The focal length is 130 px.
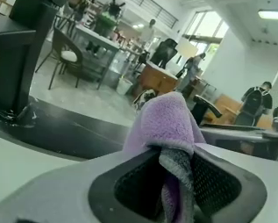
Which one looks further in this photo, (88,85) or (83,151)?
(88,85)

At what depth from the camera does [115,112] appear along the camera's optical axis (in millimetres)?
1920

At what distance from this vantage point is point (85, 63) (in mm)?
2155

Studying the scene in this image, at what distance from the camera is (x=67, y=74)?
206.3 centimetres

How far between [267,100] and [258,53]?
2355mm

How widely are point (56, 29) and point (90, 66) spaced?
36.85 inches

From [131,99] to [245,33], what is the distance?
3651mm

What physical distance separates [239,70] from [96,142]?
4364 mm

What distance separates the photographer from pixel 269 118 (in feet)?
7.577

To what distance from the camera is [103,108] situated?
6.078 ft

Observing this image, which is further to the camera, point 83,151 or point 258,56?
point 258,56

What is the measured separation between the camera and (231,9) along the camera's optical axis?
2.059 meters

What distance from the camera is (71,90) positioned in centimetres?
180.2

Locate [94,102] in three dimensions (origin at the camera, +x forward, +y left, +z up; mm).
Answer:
(1862, 616, 112)

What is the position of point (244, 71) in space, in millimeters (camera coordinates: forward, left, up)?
(2989, -3059, 1054)

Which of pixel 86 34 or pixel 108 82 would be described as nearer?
pixel 86 34

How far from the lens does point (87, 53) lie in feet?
7.193
